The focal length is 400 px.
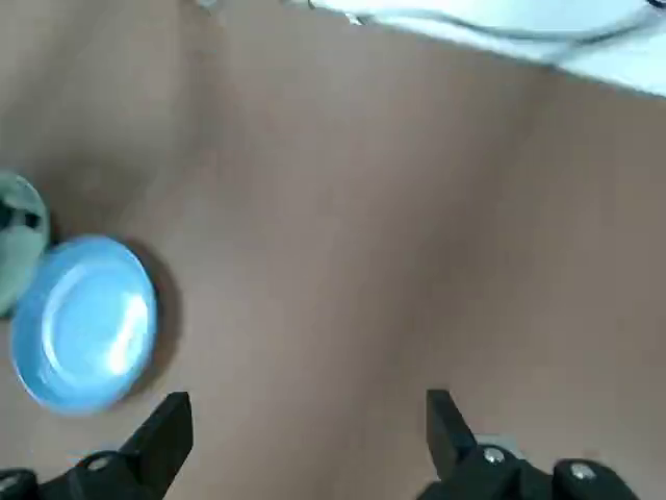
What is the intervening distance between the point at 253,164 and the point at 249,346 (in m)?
0.210

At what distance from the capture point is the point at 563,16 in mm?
418

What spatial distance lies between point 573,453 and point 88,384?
1.676ft

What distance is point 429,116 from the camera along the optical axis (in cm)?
43.8

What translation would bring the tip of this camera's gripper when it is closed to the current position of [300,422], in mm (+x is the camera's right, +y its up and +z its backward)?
(-26, -120, -255)

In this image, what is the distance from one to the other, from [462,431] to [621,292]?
0.345m

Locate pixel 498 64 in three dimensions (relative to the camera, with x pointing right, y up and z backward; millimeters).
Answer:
(177, 202, -431)

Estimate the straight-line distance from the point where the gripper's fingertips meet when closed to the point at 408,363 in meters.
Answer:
0.261

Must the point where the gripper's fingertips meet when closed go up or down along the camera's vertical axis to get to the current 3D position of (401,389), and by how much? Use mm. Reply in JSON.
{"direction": "down", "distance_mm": 80}

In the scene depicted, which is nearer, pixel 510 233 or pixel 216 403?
pixel 510 233

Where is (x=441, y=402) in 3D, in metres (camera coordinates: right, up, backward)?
(0.034, -0.047, -0.126)

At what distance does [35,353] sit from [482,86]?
2.001ft

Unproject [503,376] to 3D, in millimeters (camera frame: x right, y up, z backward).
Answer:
(158, -117, -376)

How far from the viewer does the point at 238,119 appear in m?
0.491

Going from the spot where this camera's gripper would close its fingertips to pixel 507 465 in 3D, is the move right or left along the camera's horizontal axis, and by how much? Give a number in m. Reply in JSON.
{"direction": "right", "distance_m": 0.049}

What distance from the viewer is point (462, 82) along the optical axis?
43.6 cm

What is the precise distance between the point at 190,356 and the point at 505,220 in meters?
0.367

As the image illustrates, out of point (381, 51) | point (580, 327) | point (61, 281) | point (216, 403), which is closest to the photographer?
point (580, 327)

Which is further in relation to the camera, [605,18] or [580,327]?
[605,18]

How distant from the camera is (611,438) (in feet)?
1.145

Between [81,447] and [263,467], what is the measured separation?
0.224 metres

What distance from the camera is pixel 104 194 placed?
1.695 feet

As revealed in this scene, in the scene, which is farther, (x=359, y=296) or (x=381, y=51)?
(x=381, y=51)

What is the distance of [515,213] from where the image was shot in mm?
400

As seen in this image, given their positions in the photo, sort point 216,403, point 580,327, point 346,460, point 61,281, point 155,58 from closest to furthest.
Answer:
point 580,327 < point 346,460 < point 216,403 < point 61,281 < point 155,58

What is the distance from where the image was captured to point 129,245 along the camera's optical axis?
49.5cm

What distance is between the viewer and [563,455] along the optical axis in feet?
1.163
